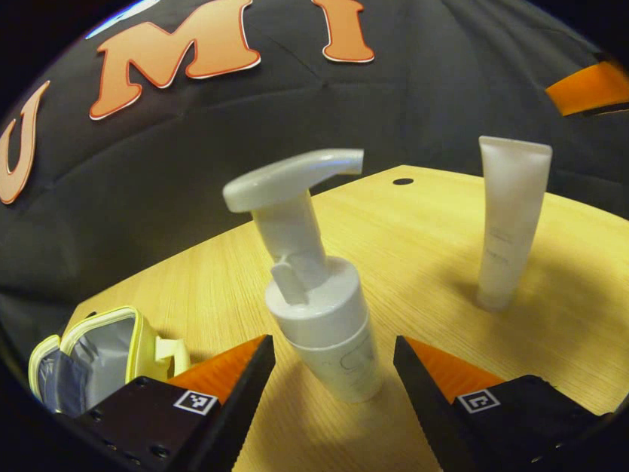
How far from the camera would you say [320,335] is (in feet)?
0.306

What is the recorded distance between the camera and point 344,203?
54.0cm

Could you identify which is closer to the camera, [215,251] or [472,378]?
[472,378]

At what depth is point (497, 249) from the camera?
6.14 inches

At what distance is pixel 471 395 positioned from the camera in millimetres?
56

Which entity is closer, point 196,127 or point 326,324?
point 326,324

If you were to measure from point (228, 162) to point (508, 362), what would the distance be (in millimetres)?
570

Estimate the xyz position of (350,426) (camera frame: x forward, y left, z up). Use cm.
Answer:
(12.2, -2.3, -15.8)

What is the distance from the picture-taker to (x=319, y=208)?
0.551 m

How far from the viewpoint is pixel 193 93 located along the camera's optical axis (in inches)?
14.39

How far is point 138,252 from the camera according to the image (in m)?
0.474

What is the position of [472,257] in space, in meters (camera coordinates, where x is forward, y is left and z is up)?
(0.260, -0.202, -0.030)

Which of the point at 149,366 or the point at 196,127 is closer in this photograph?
the point at 149,366

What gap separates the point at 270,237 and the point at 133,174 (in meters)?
0.501

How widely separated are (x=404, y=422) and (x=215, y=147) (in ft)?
1.837

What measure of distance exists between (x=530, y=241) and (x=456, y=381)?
147mm

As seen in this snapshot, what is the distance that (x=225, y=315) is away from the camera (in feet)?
0.928

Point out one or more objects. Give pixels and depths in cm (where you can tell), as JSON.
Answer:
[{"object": "small suitcase", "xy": [100, 353]}, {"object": "light wood-grain worktop", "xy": [424, 240], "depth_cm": 32.6}, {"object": "matte tube", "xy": [508, 221], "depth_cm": 13.9}, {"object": "smooth white pump bottle", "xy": [322, 315], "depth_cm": 8.8}]
